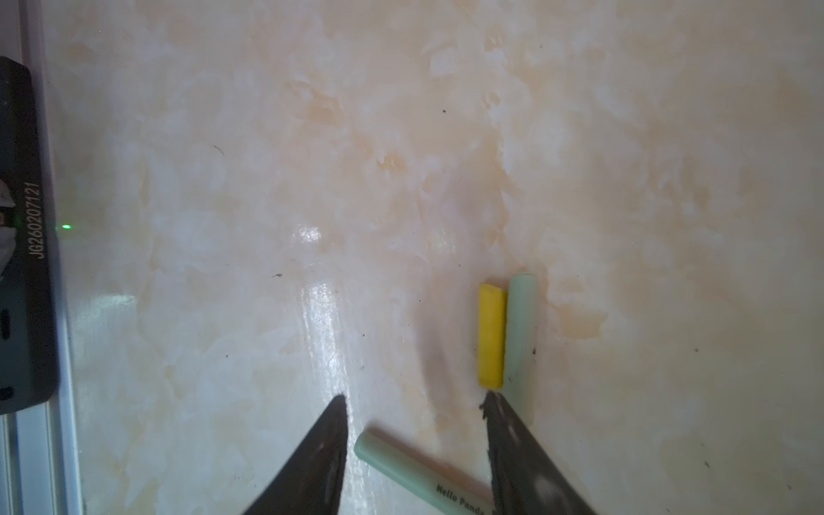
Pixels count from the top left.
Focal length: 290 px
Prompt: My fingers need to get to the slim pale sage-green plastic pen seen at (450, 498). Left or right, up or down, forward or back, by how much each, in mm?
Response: It needs 16 millimetres to the right, 61 millimetres down and 4 millimetres forward.

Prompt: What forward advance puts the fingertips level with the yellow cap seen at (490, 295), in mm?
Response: 44 millimetres forward.

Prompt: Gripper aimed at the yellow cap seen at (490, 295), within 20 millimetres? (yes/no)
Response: no

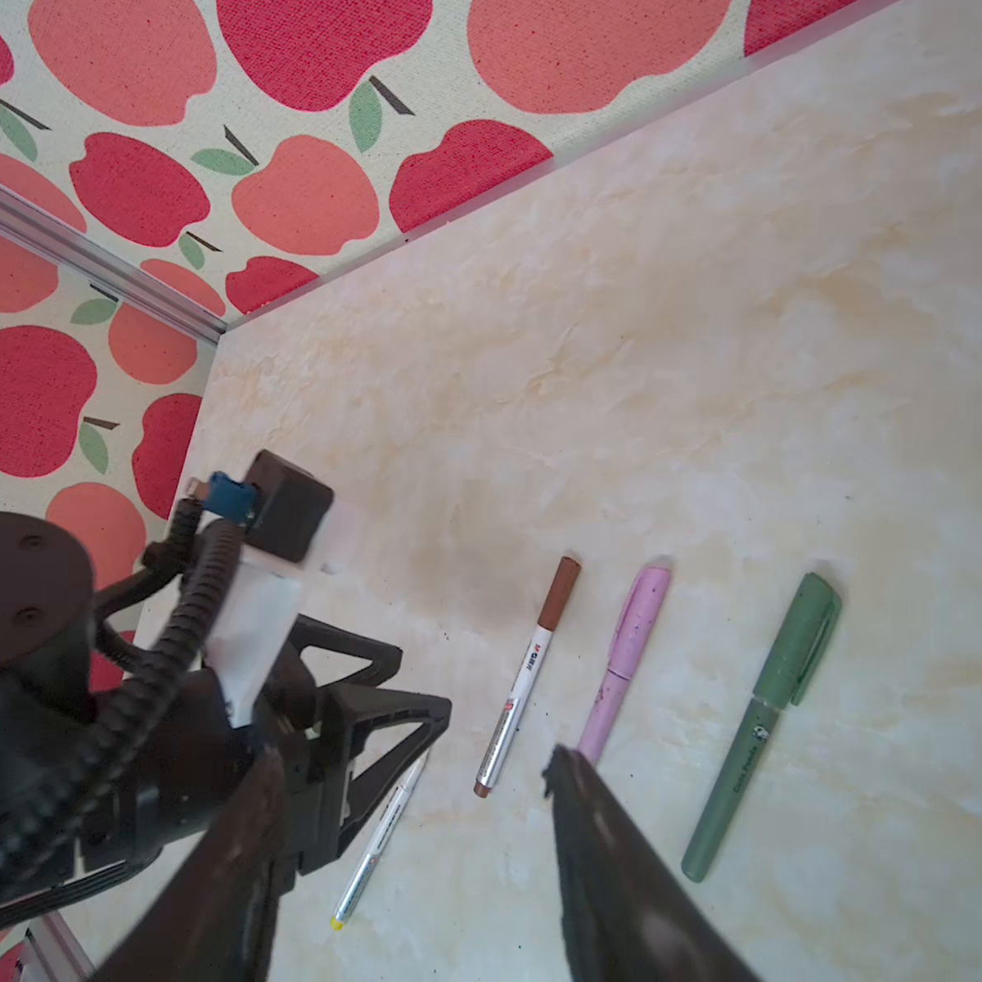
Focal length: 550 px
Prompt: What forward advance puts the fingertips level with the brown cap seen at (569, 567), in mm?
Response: 206 millimetres forward.

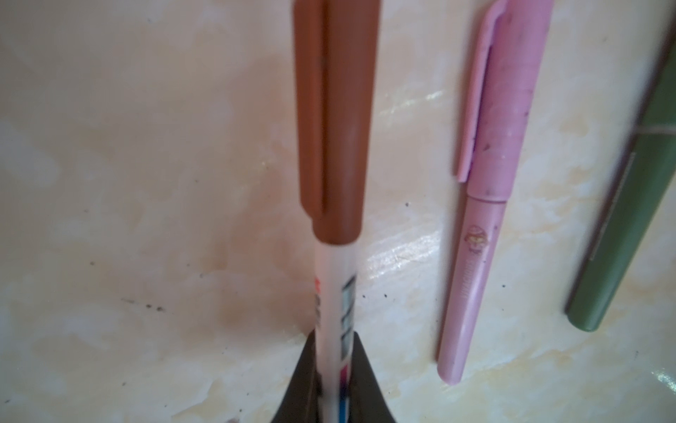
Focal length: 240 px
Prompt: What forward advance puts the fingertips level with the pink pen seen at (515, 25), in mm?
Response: 18 millimetres forward.

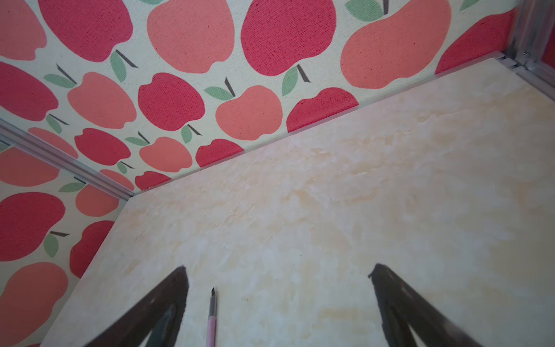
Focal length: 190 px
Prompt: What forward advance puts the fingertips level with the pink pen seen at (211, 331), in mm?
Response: 96 millimetres forward.

